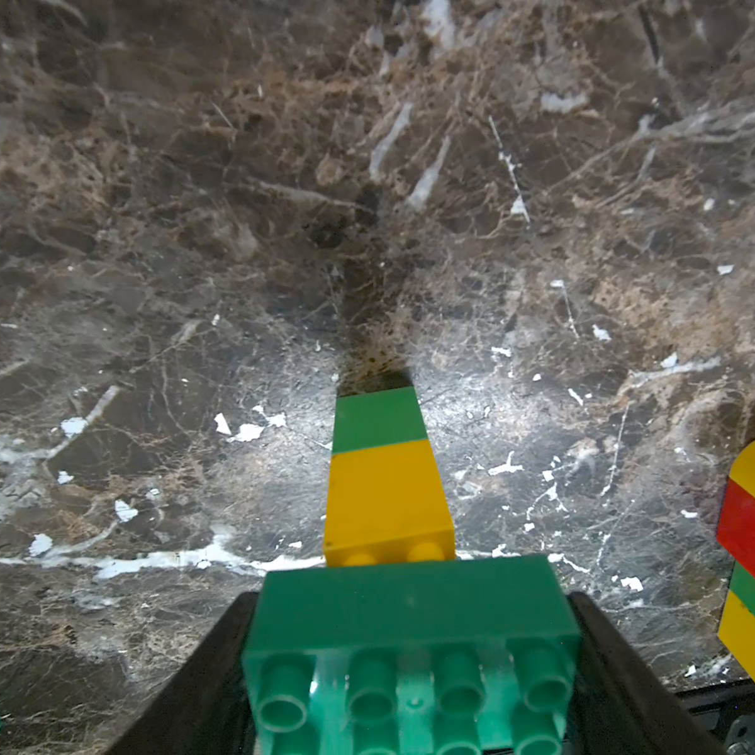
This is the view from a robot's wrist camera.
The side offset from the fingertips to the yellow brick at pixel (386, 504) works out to 0.6 centimetres left.
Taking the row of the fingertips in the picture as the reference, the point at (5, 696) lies below it.
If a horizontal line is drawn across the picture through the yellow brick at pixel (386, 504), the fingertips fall below it.
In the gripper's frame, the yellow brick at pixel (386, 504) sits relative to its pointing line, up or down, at 1.0 centimetres up.
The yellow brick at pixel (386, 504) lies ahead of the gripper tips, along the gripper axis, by 2.3 centimetres.
